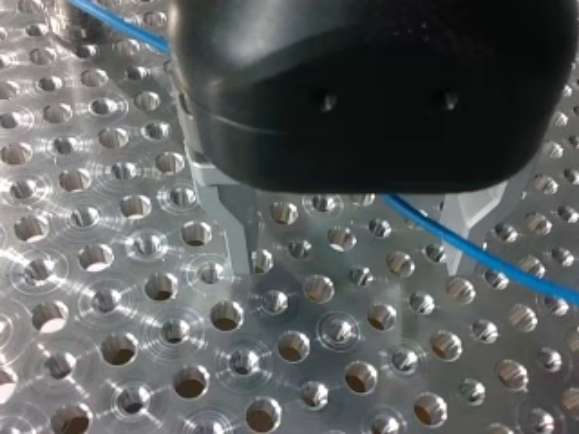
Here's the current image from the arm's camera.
(1) I'd like the distance from the camera to pixel (40,275).
Solution: 0.152 metres
(2) What is the Euclidean distance between pixel (192,286) and pixel (257,292)?
Solution: 0.018 metres
(3) Let me know the depth of pixel (145,290).
Solution: 0.154 metres
(4) i need the depth for pixel (257,292)
Solution: 0.158 metres
(5) What depth would a depth sensor at the camera report for pixel (17,178)?
Solution: 0.168 metres
